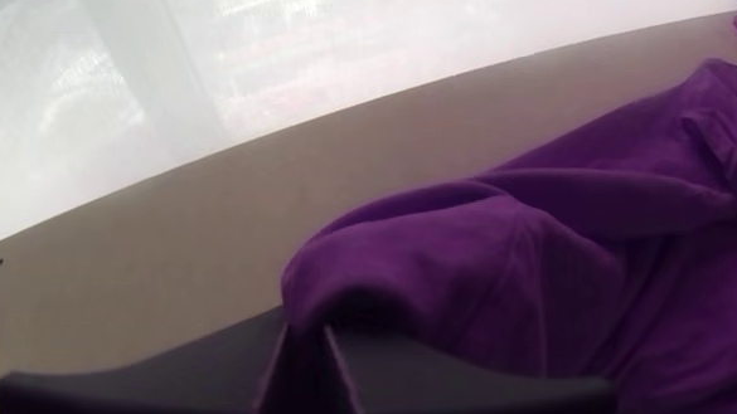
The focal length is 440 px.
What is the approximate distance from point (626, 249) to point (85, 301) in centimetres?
35.9

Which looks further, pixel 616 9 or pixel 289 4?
pixel 616 9

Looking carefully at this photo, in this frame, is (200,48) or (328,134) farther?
(200,48)

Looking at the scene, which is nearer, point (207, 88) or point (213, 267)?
point (213, 267)

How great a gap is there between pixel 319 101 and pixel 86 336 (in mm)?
429

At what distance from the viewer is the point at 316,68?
54.2 centimetres

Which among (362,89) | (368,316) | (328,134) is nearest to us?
(368,316)

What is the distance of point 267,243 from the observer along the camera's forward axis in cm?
28.7

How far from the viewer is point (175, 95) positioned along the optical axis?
485mm

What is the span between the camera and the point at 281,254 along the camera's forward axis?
28.2 cm

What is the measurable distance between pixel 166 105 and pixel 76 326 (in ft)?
1.052

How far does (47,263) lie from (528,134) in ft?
1.334

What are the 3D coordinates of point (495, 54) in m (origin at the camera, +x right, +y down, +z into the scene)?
(0.206, -0.236, 0.636)

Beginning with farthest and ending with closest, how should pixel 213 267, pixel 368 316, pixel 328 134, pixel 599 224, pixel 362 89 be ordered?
pixel 362 89, pixel 328 134, pixel 213 267, pixel 599 224, pixel 368 316

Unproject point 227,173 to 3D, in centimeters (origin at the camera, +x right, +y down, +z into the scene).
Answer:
(-10.9, -2.6, 32.3)

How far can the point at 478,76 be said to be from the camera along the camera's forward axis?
36.7 cm

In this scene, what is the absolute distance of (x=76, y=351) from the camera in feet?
0.802

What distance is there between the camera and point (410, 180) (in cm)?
30.8

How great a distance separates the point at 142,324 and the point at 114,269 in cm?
5.5

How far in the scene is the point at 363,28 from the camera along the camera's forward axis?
0.524 metres

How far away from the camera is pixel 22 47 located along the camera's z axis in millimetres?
349

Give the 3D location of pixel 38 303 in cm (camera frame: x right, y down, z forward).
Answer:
(-25.7, 7.9, 26.5)

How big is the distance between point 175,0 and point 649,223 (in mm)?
481
